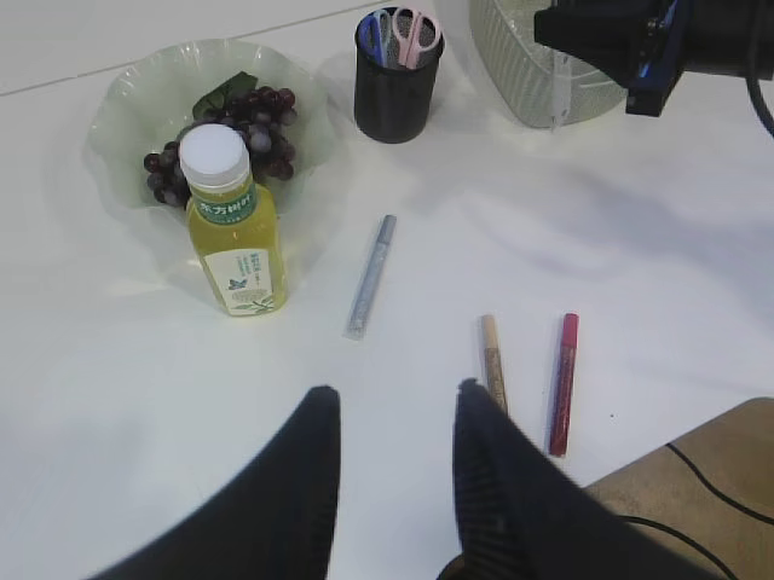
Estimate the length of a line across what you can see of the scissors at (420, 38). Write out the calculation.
True size: about 4.2 cm
Endpoints: (396, 38), (439, 38)
Apparent size = 439 - 396 = 43 px
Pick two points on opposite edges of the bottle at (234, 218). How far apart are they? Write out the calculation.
True size: about 6.1 cm
Endpoints: (187, 225), (276, 213)
Apparent size = sqrt((276 - 187)^2 + (225 - 213)^2) = 90 px
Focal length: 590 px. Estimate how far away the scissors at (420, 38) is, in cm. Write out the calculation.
Distance = focal length * true size / apparent size = 590 * 4.2 / 43 = 57.6 cm
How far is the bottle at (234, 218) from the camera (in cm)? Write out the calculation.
Distance = focal length * true size / apparent size = 590 * 6.1 / 90 = 40.0 cm
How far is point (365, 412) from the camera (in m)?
0.500
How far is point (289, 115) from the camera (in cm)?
56.7
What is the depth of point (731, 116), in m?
0.683
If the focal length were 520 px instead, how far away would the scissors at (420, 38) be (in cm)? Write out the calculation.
Distance = focal length * true size / apparent size = 520 * 4.2 / 43 = 50.8 cm
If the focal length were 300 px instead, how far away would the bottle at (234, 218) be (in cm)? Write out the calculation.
Distance = focal length * true size / apparent size = 300 * 6.1 / 90 = 20.3 cm
